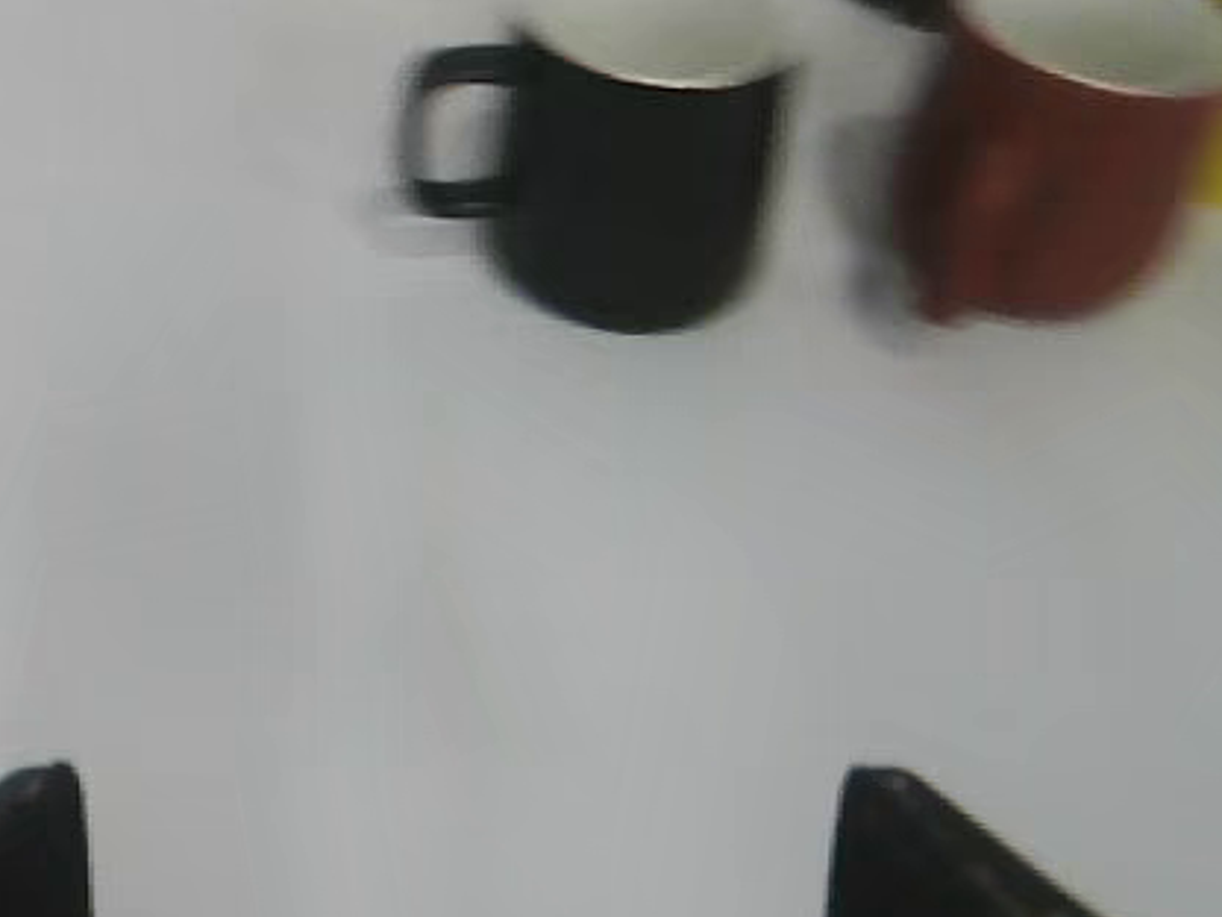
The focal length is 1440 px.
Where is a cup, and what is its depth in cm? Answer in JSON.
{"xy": [653, 39], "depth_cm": 43.7}
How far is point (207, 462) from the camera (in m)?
0.392
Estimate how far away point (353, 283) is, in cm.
44.6
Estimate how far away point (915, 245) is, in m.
0.456
